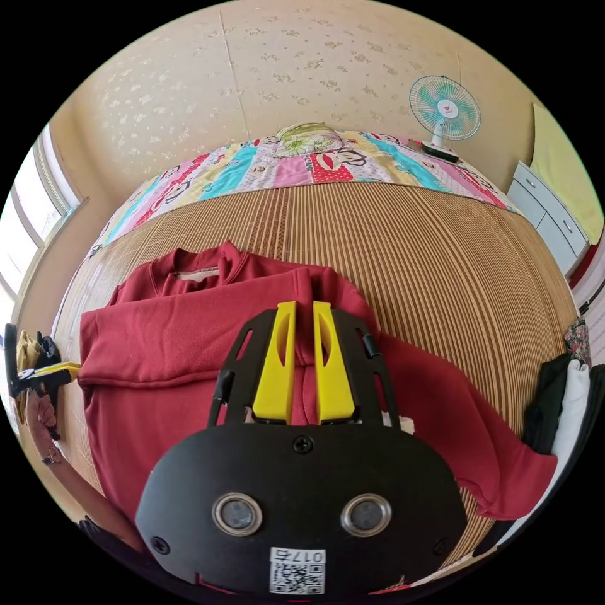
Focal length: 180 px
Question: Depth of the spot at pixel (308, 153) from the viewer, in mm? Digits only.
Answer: 577

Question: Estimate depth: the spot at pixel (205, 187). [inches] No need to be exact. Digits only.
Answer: 20

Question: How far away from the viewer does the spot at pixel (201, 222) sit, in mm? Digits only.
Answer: 376

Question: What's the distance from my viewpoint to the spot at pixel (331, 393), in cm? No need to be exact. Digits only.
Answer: 7

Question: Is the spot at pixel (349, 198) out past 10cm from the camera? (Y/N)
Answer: Y

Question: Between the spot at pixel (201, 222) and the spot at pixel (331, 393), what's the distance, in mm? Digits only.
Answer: 481

